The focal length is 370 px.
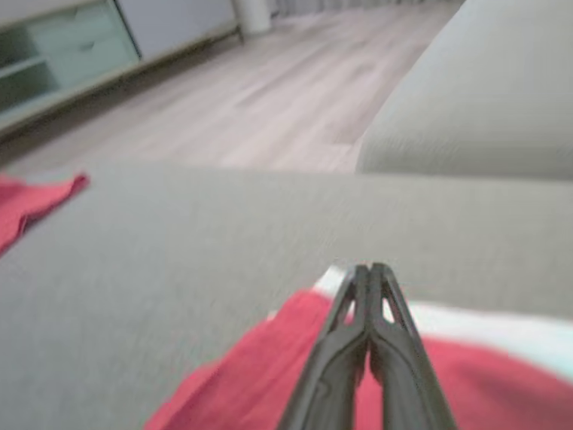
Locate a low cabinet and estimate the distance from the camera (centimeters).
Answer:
[32, 50], 189.5 centimeters

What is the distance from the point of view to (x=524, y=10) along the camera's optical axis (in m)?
0.699

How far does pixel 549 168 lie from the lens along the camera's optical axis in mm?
366

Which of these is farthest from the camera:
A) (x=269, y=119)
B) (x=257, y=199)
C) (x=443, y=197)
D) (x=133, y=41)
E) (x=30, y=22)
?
(x=133, y=41)

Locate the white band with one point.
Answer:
(544, 344)

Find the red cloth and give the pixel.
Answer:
(483, 404)

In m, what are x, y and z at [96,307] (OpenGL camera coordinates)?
(-0.115, -0.058, -0.250)

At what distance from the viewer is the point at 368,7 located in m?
3.304

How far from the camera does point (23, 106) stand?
1931 millimetres

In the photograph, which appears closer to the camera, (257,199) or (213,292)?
(213,292)

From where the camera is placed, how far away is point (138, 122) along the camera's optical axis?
1.928 m

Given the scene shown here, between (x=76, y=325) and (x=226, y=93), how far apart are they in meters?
1.914

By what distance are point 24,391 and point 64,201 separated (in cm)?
24.9

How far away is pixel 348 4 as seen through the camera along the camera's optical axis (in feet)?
11.124

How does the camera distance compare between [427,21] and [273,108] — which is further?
[427,21]

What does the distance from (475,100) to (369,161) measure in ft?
0.502

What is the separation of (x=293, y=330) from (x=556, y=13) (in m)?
0.807

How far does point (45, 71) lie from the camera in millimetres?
1951

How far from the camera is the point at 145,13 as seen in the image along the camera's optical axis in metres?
2.252

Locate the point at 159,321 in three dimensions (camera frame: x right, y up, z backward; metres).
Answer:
(-0.070, -0.060, -0.222)
